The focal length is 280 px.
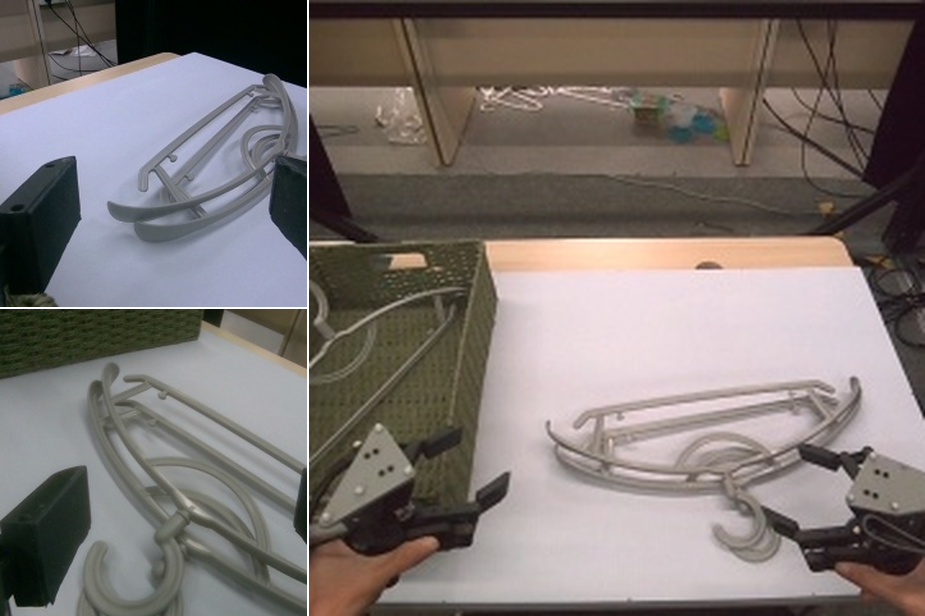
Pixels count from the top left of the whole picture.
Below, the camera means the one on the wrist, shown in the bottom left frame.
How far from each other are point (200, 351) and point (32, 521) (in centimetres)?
49.3

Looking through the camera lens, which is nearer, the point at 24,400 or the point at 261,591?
the point at 261,591

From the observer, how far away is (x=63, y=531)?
79 millimetres

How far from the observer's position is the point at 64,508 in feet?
0.261

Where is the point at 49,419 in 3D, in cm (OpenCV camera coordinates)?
(-11.6, -4.8, 31.7)

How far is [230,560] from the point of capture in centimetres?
20.6

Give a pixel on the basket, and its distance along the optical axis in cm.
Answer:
[69,339], 39.4 cm

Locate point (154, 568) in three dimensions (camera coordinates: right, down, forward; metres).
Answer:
(0.001, 0.073, 0.193)

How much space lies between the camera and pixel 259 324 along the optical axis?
5.857 feet

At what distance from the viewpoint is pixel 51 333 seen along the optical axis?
1.233 ft

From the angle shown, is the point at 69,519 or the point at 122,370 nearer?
the point at 69,519

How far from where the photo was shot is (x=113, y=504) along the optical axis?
23.8cm

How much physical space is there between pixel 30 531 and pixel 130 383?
13.70 inches

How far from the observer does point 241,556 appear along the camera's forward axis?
0.209 m

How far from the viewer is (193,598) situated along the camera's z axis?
7.25 inches

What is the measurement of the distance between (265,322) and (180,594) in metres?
1.932

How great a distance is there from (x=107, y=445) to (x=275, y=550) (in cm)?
17.9

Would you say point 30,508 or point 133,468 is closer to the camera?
point 30,508
